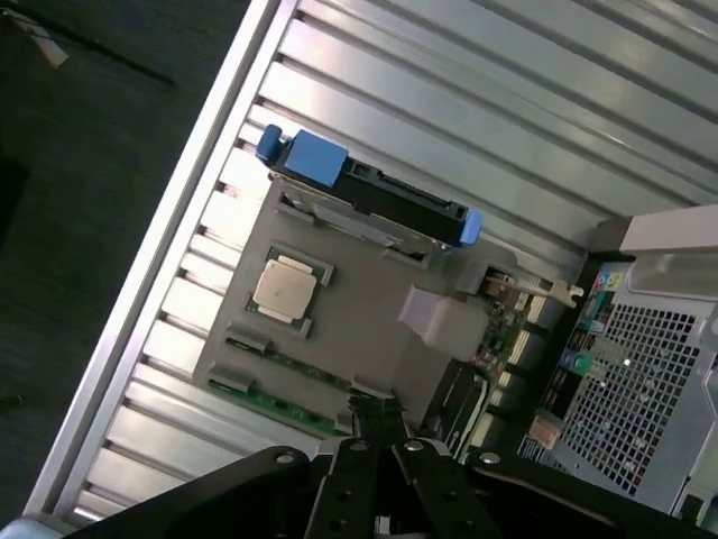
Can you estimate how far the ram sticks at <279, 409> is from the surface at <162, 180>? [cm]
Close to 104.2 cm.
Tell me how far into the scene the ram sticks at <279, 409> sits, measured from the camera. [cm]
35.2 cm from the camera.
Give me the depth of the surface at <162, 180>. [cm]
Around 120.4 cm.
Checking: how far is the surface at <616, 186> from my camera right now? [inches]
I'd estimate 15.3 in.
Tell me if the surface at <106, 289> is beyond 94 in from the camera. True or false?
false
